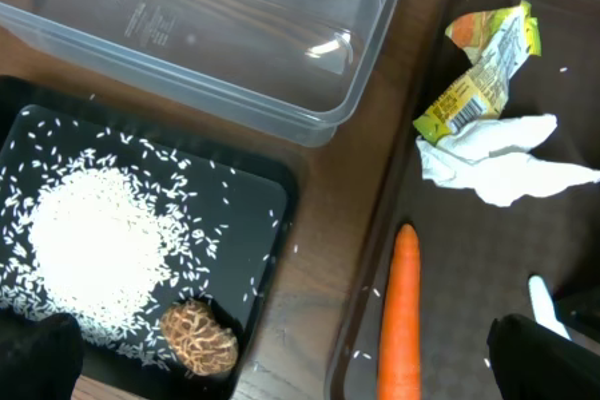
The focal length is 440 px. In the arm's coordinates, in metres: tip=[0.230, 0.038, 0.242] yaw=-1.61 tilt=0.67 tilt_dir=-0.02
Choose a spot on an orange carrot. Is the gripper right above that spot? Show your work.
Orange carrot: pixel (400, 392)
Where the gripper would land: (291, 294)
Error right in the image: about 0.077 m
Error up in the image: about -0.065 m
Image right, in the arm's axes = (cos(yaw), sin(yaw)) = (cos(-1.61), sin(-1.61)) = (-0.039, -0.999)
Image up, in the arm's axes = (-sin(yaw), cos(yaw)) = (0.999, -0.039)
Move = error right * image right + error up * image up = 0.077 * (-0.039, -0.999) + (-0.065) * (0.999, -0.039) = (-0.068, -0.074) m
New position = tip + move = (0.230, 0.038) + (-0.068, -0.074) = (0.162, -0.036) m
Distance to move = sqrt((-0.068)^2 + (-0.074)^2) = 0.100 m
Lined up (within 0.02 m)? 0.100 >= 0.02, so no
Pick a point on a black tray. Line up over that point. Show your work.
Black tray: pixel (195, 396)
Where the gripper would land: (291, 294)
Error right in the image: about -0.070 m
Error up in the image: about -0.075 m
Image right, in the arm's axes = (cos(yaw), sin(yaw)) = (cos(-1.61), sin(-1.61)) = (-0.039, -0.999)
Image up, in the arm's axes = (-sin(yaw), cos(yaw)) = (0.999, -0.039)
Move = error right * image right + error up * image up = -0.070 * (-0.039, -0.999) + (-0.075) * (0.999, -0.039) = (-0.072, 0.073) m
New position = tip + move = (0.230, 0.038) + (-0.072, 0.073) = (0.158, 0.111) m
Distance to move = sqrt((-0.072)^2 + 0.073^2) = 0.103 m
Lined up to begin with (within 0.02 m)? 0.103 >= 0.02, so no
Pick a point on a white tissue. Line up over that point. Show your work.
White tissue: pixel (480, 161)
Where the gripper would land: (291, 294)
Error right in the image: about 0.141 m
Error up in the image: about 0.100 m
Image right, in the arm's axes = (cos(yaw), sin(yaw)) = (cos(-1.61), sin(-1.61)) = (-0.039, -0.999)
Image up, in the arm's axes = (-sin(yaw), cos(yaw)) = (0.999, -0.039)
Move = error right * image right + error up * image up = 0.141 * (-0.039, -0.999) + 0.100 * (0.999, -0.039) = (0.094, -0.145) m
New position = tip + move = (0.230, 0.038) + (0.094, -0.145) = (0.324, -0.107) m
Distance to move = sqrt(0.094^2 + (-0.145)^2) = 0.173 m
Lined up to begin with (within 0.02 m)? 0.173 >= 0.02, so no
